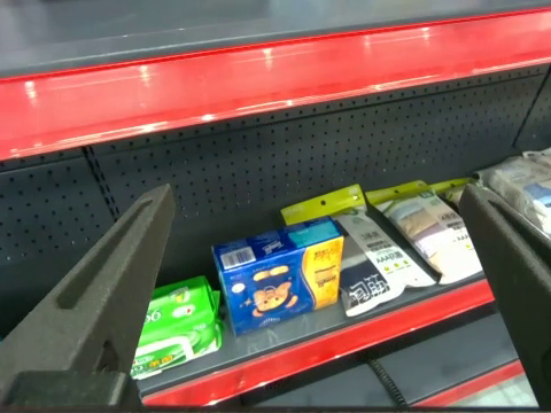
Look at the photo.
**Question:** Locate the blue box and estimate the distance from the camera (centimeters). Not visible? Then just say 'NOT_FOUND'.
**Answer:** (273,270), 46.3 cm

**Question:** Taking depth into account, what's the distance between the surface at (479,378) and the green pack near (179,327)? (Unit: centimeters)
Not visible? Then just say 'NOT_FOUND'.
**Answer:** 77.3 cm

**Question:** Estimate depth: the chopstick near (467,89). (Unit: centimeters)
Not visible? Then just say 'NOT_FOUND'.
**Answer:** NOT_FOUND

